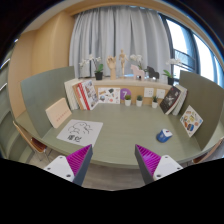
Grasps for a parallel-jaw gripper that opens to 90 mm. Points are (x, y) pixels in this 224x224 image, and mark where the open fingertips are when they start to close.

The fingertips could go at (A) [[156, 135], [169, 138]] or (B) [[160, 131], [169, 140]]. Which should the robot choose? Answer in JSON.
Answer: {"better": "B", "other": "finger_hits_object"}

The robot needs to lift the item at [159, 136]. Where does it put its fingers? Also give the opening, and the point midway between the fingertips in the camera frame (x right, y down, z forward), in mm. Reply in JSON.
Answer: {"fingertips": [[157, 132], [167, 141]], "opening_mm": 90, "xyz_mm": [285, 141, 417]}

